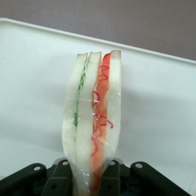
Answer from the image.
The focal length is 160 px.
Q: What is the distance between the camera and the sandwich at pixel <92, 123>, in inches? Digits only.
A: 5.1
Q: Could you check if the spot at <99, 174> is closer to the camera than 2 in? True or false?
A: False.
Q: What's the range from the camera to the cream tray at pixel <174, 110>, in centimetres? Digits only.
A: 24.4
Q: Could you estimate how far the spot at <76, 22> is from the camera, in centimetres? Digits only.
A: 22.0
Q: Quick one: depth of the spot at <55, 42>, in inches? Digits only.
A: 8.8
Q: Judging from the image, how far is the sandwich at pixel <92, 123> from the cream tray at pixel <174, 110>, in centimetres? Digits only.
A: 17.0
